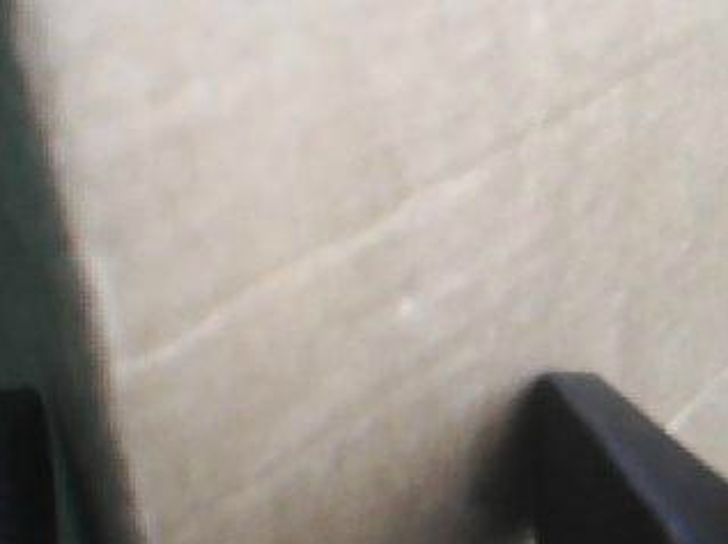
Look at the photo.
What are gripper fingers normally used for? Grasping and holding objects
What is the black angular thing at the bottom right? It looks like one of the gripper's own fingers.
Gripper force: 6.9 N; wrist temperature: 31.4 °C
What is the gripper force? The gripper force is 6.9 N.
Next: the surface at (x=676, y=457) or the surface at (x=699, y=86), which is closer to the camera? The surface at (x=676, y=457)
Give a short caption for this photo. A blurry close-up of a pale beige, creased surface with dark gripper fingers at the bottom edge.
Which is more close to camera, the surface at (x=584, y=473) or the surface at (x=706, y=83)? The surface at (x=584, y=473)
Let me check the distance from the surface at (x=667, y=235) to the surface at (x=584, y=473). About 4.3cm
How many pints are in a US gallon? 8 pints
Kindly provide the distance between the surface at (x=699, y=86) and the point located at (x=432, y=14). About 4.9cm
